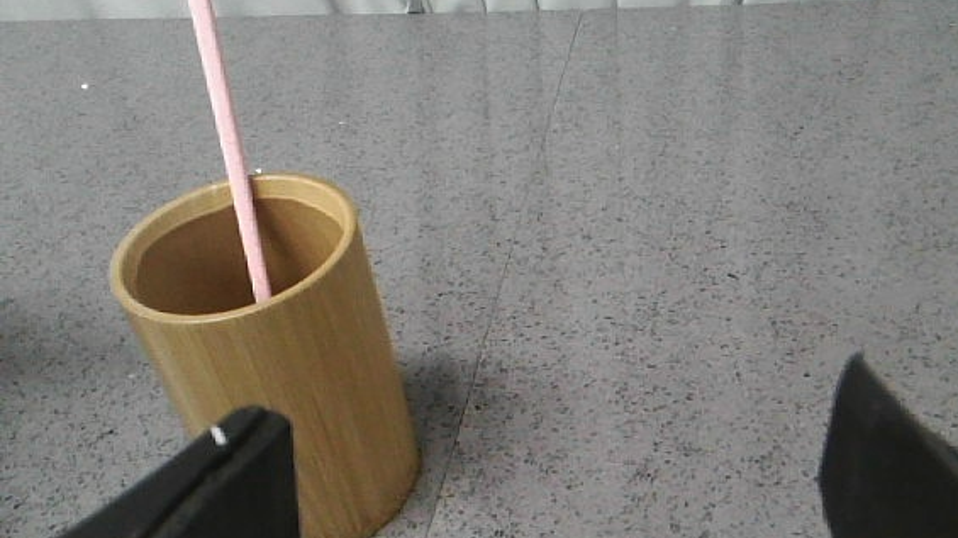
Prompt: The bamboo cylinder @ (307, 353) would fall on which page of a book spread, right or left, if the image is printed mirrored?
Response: right

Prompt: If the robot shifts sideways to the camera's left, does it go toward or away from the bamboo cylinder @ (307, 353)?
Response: toward

